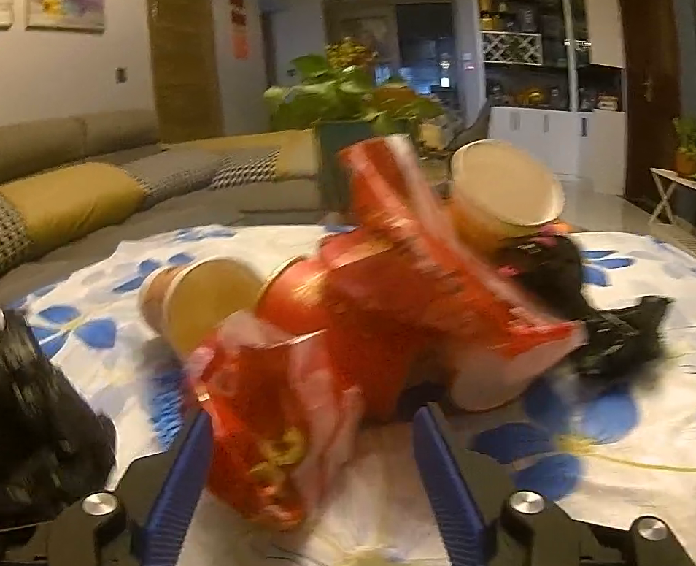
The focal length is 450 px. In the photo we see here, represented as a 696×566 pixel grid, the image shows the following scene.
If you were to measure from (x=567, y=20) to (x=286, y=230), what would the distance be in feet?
15.66

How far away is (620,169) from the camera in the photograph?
3688 millimetres

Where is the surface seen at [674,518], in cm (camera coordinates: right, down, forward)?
(13.8, 9.3, 13.1)

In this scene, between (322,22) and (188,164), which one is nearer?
(188,164)

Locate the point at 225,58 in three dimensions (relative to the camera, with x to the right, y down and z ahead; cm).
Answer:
(-98.7, -189.7, 336.3)

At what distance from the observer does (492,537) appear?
2.64 inches

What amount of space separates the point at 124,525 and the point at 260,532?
10.3 cm

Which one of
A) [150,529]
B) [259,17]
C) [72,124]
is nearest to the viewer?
[150,529]

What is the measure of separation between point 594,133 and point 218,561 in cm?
466.6

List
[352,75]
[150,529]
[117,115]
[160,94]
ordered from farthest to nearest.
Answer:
[160,94] > [117,115] > [352,75] > [150,529]

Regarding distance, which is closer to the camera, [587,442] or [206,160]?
[587,442]

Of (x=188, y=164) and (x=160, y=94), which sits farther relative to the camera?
(x=160, y=94)

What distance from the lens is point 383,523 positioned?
6.18 inches

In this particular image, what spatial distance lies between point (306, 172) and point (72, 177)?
1.04 m

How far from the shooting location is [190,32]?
287.0 centimetres

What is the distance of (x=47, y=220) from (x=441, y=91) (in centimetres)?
424.4

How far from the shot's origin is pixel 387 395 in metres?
0.21

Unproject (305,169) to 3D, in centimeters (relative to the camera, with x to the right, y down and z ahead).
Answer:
(-19.4, -53.2, 205.7)

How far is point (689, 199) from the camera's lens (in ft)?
7.76

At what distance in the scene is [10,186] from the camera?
4.083ft

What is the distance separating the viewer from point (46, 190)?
1.33m

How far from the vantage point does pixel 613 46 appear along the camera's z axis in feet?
10.75

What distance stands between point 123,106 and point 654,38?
3.93m
